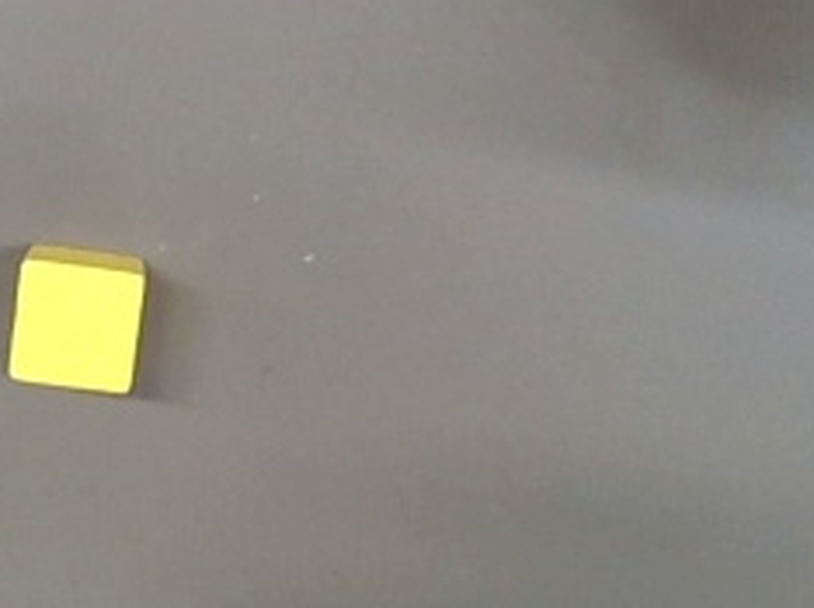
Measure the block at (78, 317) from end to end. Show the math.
Real size ≈ 5.6 cm
Opposite edges: (69, 391), (86, 253)
Apparent size = sqrt((86 - 69)^2 + (391 - 253)^2) = 139 px
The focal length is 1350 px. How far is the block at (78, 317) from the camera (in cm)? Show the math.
Distance = focal length * real size / apparent size = 1350 * 5.6 / 139 = 54.4 cm
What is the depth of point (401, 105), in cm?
58.6
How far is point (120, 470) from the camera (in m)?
0.597
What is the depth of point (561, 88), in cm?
58.9
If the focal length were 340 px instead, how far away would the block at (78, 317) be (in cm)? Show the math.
Distance = focal length * real size / apparent size = 340 * 5.6 / 139 = 13.7 cm
